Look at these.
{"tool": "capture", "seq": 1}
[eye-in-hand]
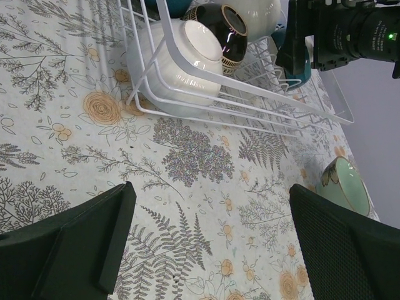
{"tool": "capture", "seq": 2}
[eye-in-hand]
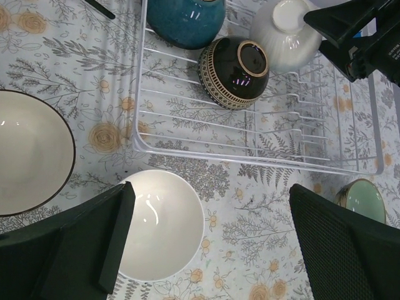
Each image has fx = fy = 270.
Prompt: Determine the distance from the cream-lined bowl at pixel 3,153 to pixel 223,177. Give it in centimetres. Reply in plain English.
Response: The straight-line distance between the cream-lined bowl at pixel 3,153 and pixel 223,177 is 27.5 cm.

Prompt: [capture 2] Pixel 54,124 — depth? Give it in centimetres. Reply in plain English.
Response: The depth of pixel 54,124 is 28.7 cm.

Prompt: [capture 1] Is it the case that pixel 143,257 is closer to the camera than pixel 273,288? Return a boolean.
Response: True

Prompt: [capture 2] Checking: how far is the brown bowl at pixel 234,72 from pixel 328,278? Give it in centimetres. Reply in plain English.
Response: Taking depth into account, the brown bowl at pixel 234,72 and pixel 328,278 are 30.5 cm apart.

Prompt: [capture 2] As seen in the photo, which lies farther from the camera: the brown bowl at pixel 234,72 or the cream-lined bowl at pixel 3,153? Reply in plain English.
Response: Between the cream-lined bowl at pixel 3,153 and the brown bowl at pixel 234,72, the one that lies farther from the camera is the brown bowl.

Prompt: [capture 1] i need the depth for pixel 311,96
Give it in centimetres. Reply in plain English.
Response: From the lens, pixel 311,96 is about 72.4 cm away.

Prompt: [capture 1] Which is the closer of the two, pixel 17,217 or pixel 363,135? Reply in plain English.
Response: Between pixel 17,217 and pixel 363,135, the one that comes first in depth is pixel 17,217.

